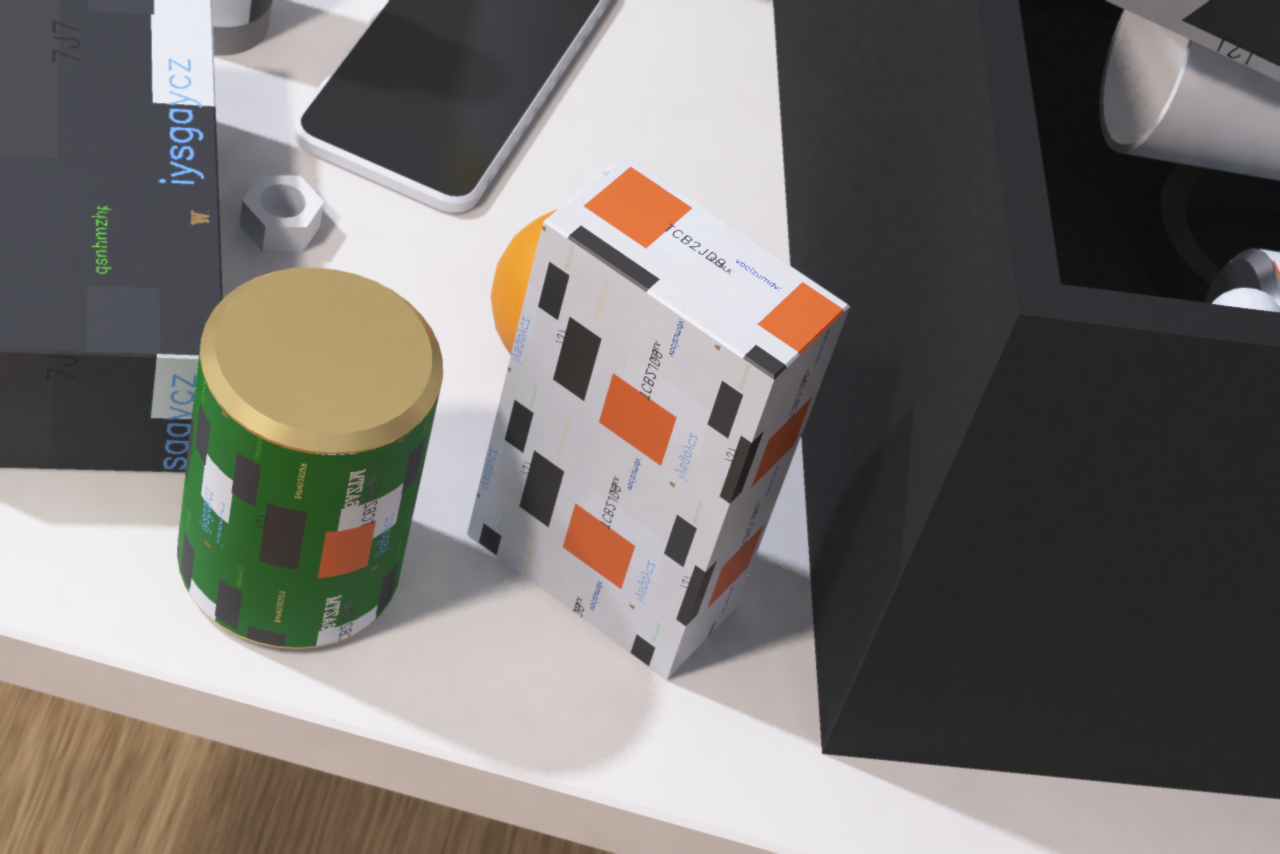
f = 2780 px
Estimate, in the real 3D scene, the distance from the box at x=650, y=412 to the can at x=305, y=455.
4.2 inches.
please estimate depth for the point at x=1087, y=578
33.3 inches.
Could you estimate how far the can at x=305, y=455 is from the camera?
32.4 inches.
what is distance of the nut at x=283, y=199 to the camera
40.3 inches.
